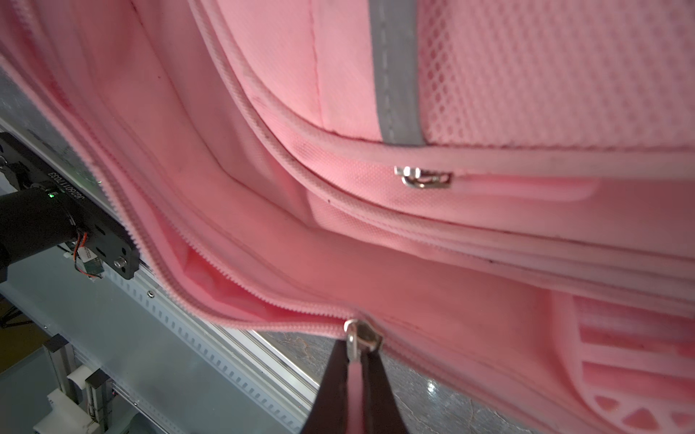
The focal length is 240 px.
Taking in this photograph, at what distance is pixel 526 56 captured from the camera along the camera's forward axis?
0.148 ft

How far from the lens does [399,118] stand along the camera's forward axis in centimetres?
5.6

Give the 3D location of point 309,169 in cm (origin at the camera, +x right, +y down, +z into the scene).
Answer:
(-1.6, -1.5, 9.2)

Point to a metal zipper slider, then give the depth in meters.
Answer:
[357, 335], 0.083 meters

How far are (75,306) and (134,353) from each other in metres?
0.130

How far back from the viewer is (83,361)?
21.65 inches

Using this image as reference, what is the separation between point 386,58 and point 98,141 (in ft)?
0.343

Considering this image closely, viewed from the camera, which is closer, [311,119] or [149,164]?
[311,119]

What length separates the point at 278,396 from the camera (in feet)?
0.982

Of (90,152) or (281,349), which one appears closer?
(90,152)

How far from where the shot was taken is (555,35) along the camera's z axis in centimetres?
4.2

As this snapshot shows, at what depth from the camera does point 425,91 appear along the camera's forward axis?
52 mm

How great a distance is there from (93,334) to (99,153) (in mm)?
588

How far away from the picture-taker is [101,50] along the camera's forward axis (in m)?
0.091

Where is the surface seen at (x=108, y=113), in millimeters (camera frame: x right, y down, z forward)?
(-93, -35, 93)

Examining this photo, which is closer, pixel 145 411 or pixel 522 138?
pixel 522 138

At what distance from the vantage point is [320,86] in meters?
0.064

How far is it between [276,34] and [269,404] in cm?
38.3
